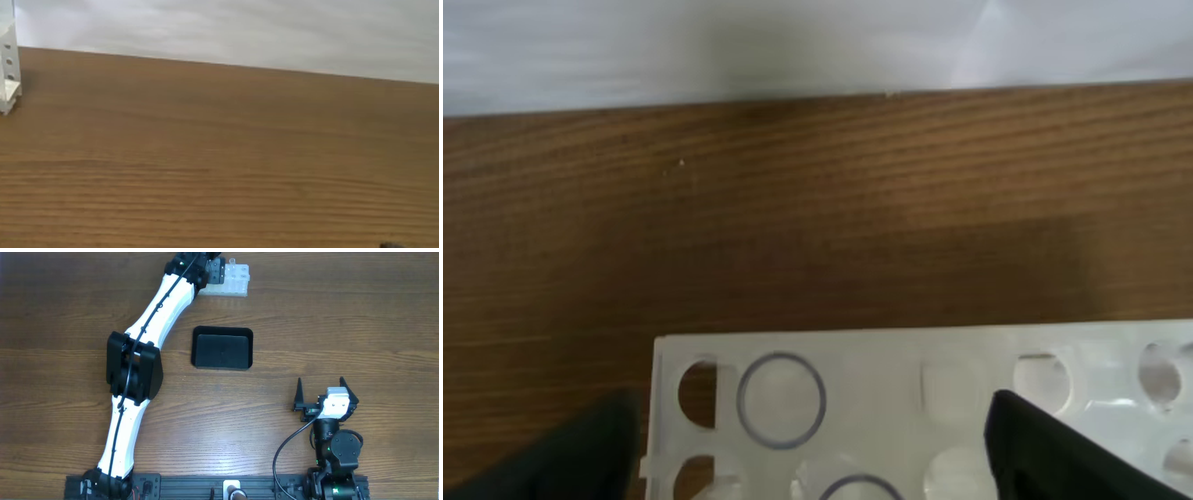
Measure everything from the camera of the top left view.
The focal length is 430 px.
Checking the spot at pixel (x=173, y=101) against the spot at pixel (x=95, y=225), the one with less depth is the spot at pixel (x=95, y=225).
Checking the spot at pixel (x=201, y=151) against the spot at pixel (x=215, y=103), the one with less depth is the spot at pixel (x=201, y=151).
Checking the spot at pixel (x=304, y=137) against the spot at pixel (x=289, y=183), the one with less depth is the spot at pixel (x=289, y=183).
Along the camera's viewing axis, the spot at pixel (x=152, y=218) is 34.5 centimeters out.
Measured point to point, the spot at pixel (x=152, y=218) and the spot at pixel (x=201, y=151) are 11.4 centimeters apart.
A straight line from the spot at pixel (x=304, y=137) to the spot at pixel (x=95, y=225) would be 26.7 centimeters long.
